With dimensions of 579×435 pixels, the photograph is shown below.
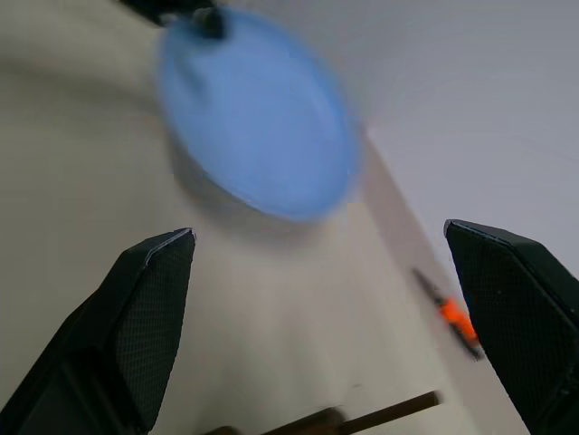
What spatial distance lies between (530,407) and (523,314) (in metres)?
0.02

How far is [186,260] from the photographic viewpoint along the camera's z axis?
9.5 cm

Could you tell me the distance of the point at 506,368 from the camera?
2.98 inches

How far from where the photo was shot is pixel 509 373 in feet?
0.24

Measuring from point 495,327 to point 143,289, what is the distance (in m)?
0.08

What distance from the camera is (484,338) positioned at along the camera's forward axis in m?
0.08

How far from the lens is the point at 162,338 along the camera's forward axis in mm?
77

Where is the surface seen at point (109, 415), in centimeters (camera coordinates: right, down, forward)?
(-3.0, 3.4, 6.1)

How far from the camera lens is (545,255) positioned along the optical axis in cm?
7.1

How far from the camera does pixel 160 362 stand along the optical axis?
7.6 cm

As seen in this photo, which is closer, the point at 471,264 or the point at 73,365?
the point at 73,365

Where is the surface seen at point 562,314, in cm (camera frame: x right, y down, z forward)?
(4.7, 1.7, 6.0)

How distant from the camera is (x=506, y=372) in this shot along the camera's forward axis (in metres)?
0.08

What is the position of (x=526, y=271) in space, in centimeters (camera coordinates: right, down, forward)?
(4.7, 1.1, 6.9)

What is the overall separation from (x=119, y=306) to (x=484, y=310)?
0.260 feet

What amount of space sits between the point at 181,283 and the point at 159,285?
0.02 m

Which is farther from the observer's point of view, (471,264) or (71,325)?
(471,264)

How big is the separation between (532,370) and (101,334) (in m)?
0.08

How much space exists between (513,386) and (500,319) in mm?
13

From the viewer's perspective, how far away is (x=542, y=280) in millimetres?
66
